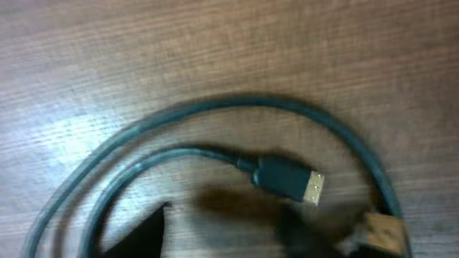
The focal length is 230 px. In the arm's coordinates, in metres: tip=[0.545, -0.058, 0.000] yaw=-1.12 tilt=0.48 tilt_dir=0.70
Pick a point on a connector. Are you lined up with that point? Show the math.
Connector: pixel (289, 179)
Spot straight below the gripper: (229, 207)
Gap right in the image ≈ 0.026 m
Gap up in the image ≈ 0.014 m
Image right, in the arm's axes = (cos(yaw), sin(yaw)) = (cos(-1.12), sin(-1.12)) = (0.436, -0.900)
Image up, in the arm's axes = (-sin(yaw), cos(yaw)) = (0.900, 0.436)
Move = gap right × image right + gap up × image up = 0.026 × (0.436, -0.900) + 0.014 × (0.900, 0.436) = (0.024, -0.017) m
Goal = tip + move = (0.545, -0.058) + (0.024, -0.017) = (0.569, -0.075) m
Length of the move = √(0.024² + (-0.017)²) = 0.029 m
Lined up (within 0.02 m)? 0.029 ≥ 0.02, so no
